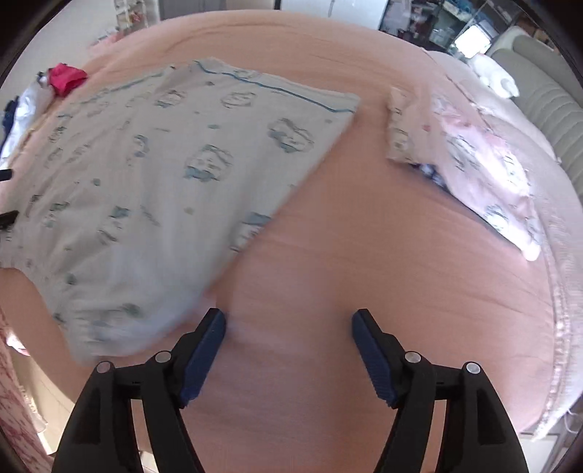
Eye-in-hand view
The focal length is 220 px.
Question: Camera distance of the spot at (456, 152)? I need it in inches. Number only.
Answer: 5.5

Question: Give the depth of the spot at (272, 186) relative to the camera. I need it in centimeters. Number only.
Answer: 14.0

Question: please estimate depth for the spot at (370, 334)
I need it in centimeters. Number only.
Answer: 8.7

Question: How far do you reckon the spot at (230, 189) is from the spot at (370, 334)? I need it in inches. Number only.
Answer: 4.6

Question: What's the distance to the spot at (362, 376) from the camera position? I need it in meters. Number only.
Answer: 0.100

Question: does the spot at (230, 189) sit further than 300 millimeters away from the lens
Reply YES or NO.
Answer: NO

